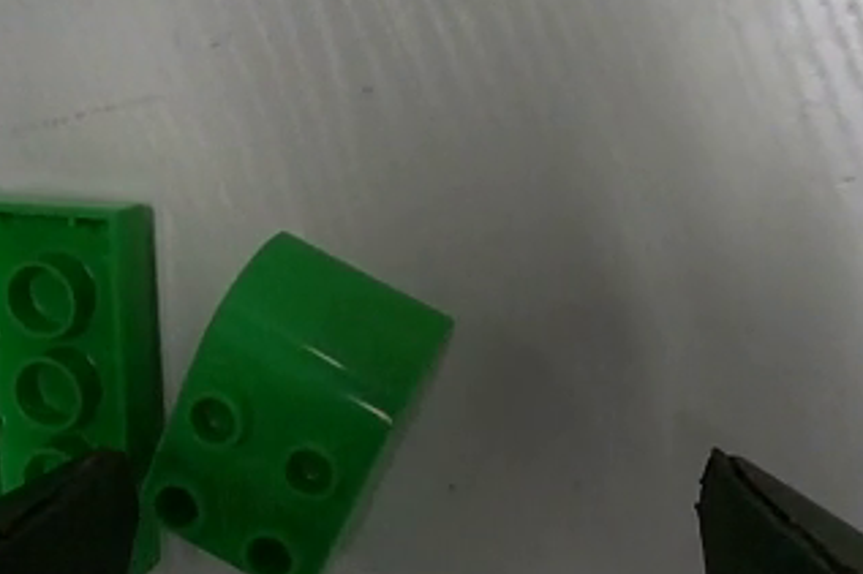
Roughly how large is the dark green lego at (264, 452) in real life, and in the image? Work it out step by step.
Real size ~ 4.9 cm
Endpoints: (212, 552), (360, 273)
Size in the image = sqrt((360 - 212)**2 + (552 - 273)**2) = 316 px
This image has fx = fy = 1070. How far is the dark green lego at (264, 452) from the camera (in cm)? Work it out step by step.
Distance from the camera = focal length * real size / size in the image = 1070 * 4.9 / 316 = 16.6 cm
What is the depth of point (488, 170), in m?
0.161
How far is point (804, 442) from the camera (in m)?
0.163
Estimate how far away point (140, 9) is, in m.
0.165
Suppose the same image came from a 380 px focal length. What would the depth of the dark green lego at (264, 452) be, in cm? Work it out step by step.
Distance from the camera = focal length * real size / size in the image = 380 * 4.9 / 316 = 5.9 cm
